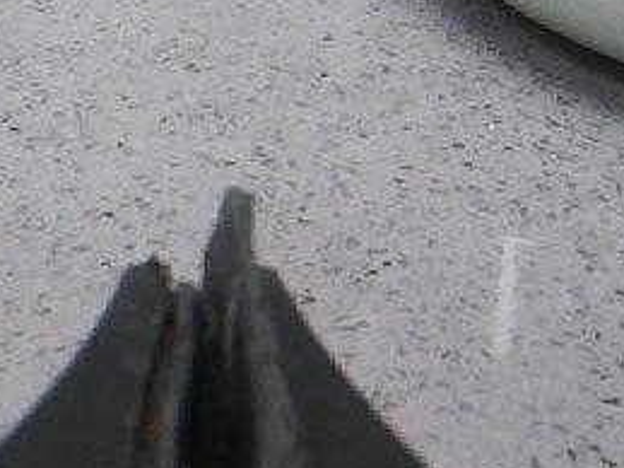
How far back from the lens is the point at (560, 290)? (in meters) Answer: Approx. 0.234 m.
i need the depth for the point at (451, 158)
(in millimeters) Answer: Approx. 267 mm.
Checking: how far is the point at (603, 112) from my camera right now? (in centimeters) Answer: Approx. 29.1 cm.
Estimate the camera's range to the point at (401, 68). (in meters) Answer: Approx. 0.297 m.
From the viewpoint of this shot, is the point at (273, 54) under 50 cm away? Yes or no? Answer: Yes.
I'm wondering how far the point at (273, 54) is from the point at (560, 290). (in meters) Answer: Approx. 0.102 m.
